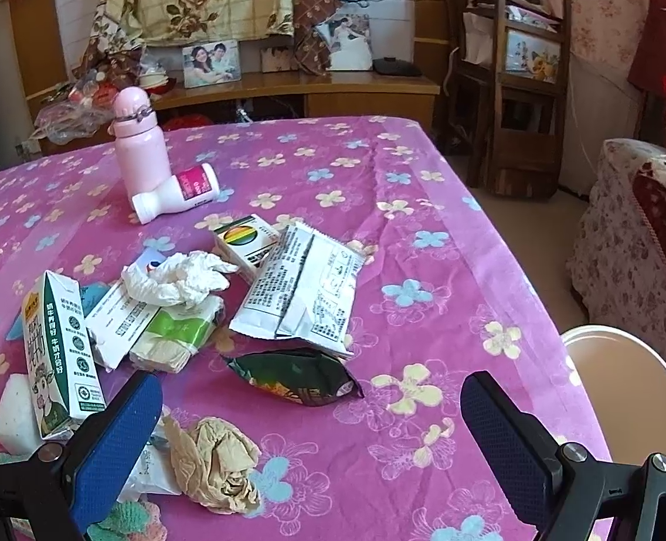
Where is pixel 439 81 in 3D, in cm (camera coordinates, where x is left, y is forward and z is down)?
(-53.6, 154.1, -91.9)

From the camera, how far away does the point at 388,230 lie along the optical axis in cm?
40.0

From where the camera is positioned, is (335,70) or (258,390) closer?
(258,390)

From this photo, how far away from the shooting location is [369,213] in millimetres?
429

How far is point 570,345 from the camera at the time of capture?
383mm

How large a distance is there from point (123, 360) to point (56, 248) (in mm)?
261

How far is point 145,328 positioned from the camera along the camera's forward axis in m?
0.263

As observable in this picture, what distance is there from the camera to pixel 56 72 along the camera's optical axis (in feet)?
4.136

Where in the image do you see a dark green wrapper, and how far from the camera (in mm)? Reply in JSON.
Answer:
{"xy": [297, 376], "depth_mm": 218}

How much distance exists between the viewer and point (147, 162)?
1.318 ft

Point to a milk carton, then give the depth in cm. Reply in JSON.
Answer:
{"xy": [60, 347], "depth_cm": 18.7}

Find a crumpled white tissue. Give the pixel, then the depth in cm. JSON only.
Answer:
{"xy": [177, 276], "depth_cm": 26.8}

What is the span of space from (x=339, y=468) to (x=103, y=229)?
0.418m

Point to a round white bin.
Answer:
(631, 402)

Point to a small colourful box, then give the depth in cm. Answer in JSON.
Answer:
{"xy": [247, 238], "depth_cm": 34.0}

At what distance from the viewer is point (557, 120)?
121.7 centimetres

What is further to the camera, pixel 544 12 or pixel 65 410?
pixel 544 12

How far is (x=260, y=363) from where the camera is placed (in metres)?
0.222

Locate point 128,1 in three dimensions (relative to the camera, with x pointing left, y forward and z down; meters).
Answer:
(0.857, 1.052, -1.181)

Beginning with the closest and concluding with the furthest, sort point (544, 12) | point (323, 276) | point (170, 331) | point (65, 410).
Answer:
1. point (65, 410)
2. point (170, 331)
3. point (323, 276)
4. point (544, 12)

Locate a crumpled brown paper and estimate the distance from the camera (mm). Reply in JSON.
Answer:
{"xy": [218, 464], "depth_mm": 166}

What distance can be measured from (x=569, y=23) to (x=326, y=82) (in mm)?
1081

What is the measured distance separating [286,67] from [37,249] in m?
1.440
